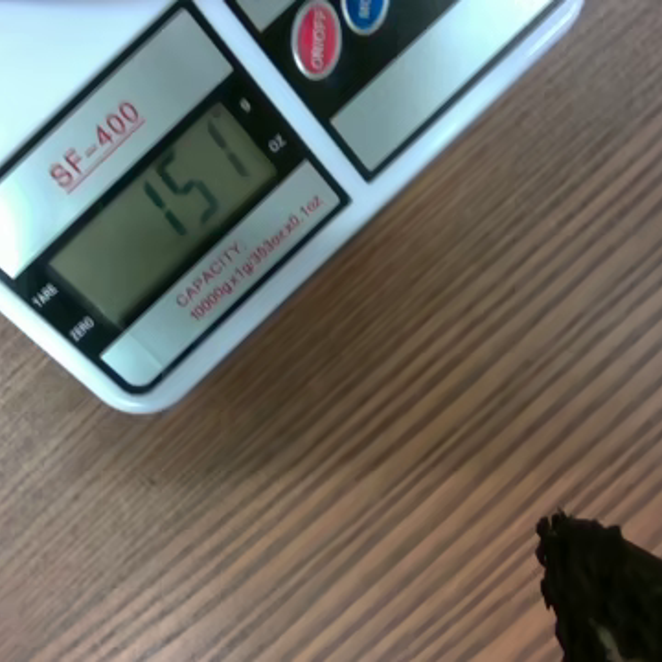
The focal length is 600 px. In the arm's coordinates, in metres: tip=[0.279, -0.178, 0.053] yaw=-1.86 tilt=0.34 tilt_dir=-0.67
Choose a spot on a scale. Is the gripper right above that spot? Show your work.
Scale: at (135, 153)
Going straight down, the gripper lands at: (246, 421)
Gap right in the picture: about -0.025 m
Gap up in the picture: about 0.066 m
Picture right, in the arm's axes = (cos(yaw), sin(yaw)) = (cos(-1.86), sin(-1.86)) = (-0.285, -0.958)
Picture up, in the arm's axes = (-sin(yaw), cos(yaw)) = (0.958, -0.285)
Move = gap right * picture right + gap up * picture up = -0.025 * (-0.285, -0.958) + 0.066 * (0.958, -0.285) = (0.070, 0.005) m
Goal = tip + move = (0.279, -0.178) + (0.070, 0.005) = (0.349, -0.173) m
Length of the move = sqrt(0.070^2 + 0.005^2) = 0.070 m
Lined up (within 0.02 m)? 0.070 >= 0.02, so no
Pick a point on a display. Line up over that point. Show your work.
Display: at (159, 223)
Going straight down, the gripper lands at: (246, 421)
Gap right in the picture: about -0.020 m
Gap up in the picture: about 0.051 m
Picture right, in the arm's axes = (cos(yaw), sin(yaw)) = (cos(-1.86), sin(-1.86)) = (-0.285, -0.958)
Picture up, in the arm's axes = (-sin(yaw), cos(yaw)) = (0.958, -0.285)
Move = gap right * picture right + gap up * picture up = -0.020 * (-0.285, -0.958) + 0.051 * (0.958, -0.285) = (0.055, 0.005) m
Goal = tip + move = (0.279, -0.178) + (0.055, 0.005) = (0.334, -0.173) m
Length of the move = sqrt(0.055^2 + 0.005^2) = 0.055 m
Lined up to begin with (within 0.02 m)? 0.055 >= 0.02, so no
